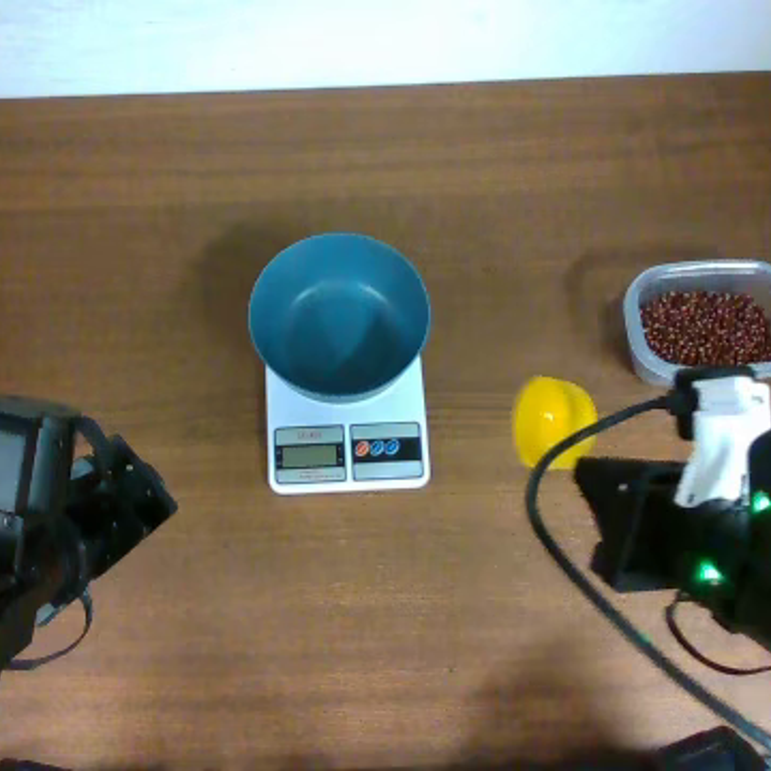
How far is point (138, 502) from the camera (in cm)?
64.0
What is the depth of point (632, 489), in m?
0.53
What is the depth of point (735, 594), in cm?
50.3
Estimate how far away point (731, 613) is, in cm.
50.9
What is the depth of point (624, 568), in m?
0.54
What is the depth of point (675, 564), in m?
0.54
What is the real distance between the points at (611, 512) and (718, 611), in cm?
10.7
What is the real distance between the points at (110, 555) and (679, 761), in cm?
42.6
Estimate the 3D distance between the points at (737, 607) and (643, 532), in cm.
6.2
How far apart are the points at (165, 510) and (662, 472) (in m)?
0.31
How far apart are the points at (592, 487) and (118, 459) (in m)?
0.31
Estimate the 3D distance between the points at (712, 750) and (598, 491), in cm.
22.9
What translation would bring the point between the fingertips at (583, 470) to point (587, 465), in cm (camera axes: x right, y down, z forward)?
0.0, -0.4, -1.1
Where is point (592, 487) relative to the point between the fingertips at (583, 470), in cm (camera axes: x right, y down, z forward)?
0.1, 0.9, -1.7
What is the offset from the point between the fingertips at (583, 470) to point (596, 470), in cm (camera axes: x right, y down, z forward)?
0.3, -0.2, -2.0
